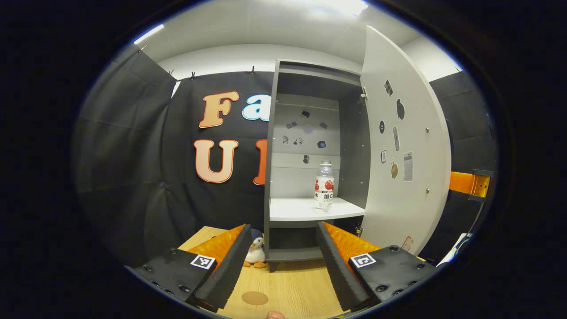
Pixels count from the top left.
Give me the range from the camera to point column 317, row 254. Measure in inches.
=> Point column 317, row 254 sits about 16.5in away.
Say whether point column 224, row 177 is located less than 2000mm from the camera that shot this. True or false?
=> true
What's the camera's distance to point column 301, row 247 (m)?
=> Approximately 0.487m.
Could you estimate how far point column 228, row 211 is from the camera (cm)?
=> 84.9cm from the camera.
